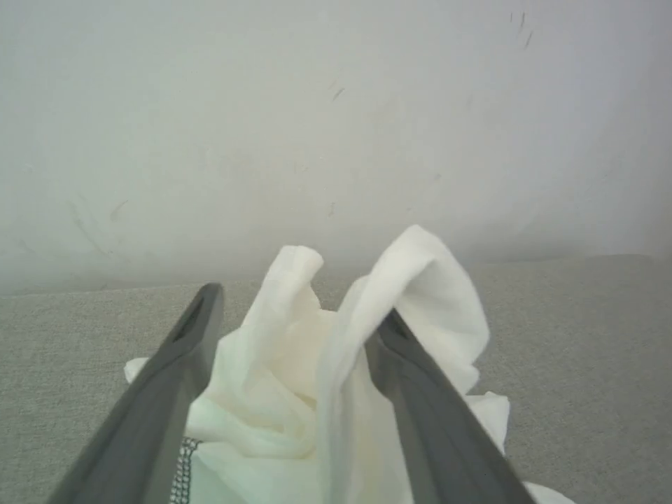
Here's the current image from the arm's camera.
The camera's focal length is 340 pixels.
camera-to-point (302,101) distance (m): 0.31
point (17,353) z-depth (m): 0.20
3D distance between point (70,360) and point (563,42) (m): 0.49
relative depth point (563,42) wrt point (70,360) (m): 0.13
